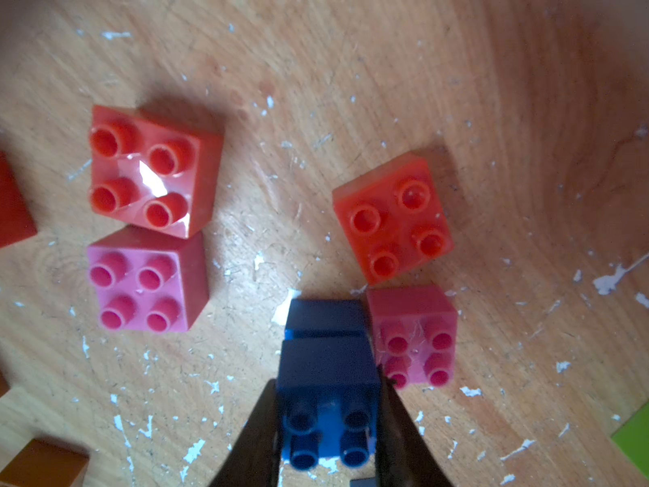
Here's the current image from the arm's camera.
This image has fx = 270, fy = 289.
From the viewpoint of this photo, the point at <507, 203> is 104 mm away.
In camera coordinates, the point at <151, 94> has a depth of 94 mm.
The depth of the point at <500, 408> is 141 mm.
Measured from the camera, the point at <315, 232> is 110 mm away.
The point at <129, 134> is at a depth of 80 mm.
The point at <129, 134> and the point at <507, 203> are 131 mm apart.
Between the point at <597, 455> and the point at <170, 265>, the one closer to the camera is the point at <170, 265>.
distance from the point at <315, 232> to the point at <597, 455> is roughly 198 mm
